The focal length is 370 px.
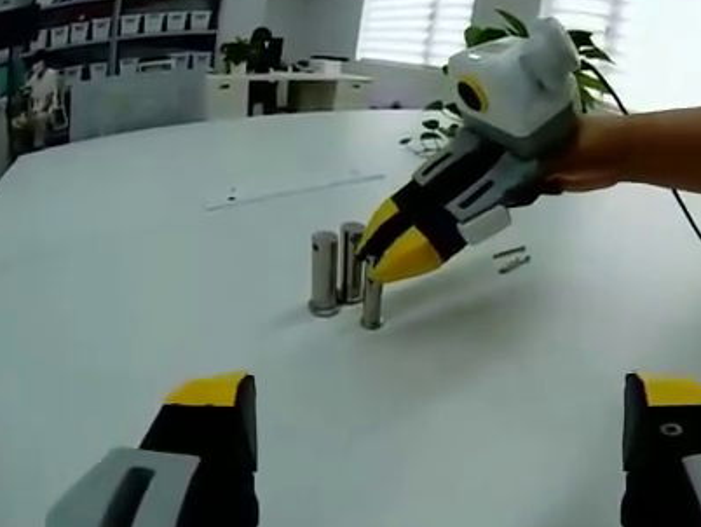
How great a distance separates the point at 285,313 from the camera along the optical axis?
0.945 feet

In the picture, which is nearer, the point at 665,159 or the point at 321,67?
the point at 665,159

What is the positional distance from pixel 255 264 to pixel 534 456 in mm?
279

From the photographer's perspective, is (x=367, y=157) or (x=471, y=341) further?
(x=367, y=157)

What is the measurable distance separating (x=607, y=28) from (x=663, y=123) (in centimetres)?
237.4

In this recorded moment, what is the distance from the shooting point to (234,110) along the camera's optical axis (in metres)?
2.495

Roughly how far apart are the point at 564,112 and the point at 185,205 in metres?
0.441

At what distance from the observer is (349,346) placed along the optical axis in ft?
0.849

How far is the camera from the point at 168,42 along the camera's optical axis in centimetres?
366.6

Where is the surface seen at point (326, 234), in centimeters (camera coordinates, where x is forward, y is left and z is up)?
(26.6, 1.7, 2.0)

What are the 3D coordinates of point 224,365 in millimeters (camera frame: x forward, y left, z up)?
(235, 89, -70)

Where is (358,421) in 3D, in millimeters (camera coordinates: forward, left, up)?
(204, -1, -93)

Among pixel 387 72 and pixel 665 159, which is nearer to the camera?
pixel 665 159

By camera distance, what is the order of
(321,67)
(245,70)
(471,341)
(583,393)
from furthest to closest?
1. (321,67)
2. (245,70)
3. (471,341)
4. (583,393)

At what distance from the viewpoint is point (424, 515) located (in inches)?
5.94

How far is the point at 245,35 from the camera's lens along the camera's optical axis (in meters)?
4.138

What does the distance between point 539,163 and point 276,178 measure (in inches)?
16.74

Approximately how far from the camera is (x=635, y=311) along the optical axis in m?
0.281

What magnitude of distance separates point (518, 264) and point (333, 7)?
476.5cm

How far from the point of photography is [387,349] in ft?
0.843

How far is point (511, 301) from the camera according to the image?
0.306 m

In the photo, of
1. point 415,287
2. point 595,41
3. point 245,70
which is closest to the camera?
point 415,287

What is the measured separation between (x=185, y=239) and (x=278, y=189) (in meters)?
0.174
